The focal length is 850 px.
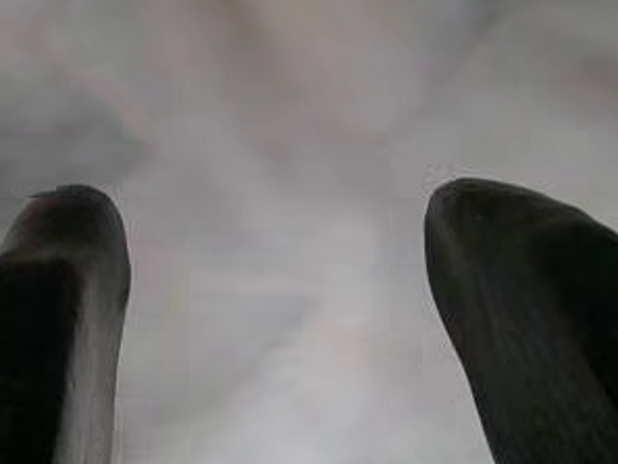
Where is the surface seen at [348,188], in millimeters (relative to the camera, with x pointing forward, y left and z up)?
(704, -31, 38)

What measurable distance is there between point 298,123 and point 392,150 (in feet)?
0.282

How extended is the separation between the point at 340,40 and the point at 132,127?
20.5 centimetres

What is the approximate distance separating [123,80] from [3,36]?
4.37 inches

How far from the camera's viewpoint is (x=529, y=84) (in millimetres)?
793

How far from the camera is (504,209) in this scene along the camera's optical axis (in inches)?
3.55

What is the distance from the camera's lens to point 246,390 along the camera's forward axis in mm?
665

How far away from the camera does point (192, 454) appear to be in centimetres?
65.2

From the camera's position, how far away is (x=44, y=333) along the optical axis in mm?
63

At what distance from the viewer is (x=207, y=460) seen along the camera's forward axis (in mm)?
654

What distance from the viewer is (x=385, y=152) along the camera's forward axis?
28.52 inches

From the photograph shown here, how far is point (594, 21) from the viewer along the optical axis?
2.683 feet

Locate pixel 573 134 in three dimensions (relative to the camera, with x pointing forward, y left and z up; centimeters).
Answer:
(80.2, -24.1, 9.3)

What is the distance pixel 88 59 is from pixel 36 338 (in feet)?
2.112

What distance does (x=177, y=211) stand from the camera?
0.662 m

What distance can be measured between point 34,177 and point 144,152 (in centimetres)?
9.1

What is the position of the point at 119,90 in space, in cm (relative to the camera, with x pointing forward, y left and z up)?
(66.6, 15.6, 11.7)
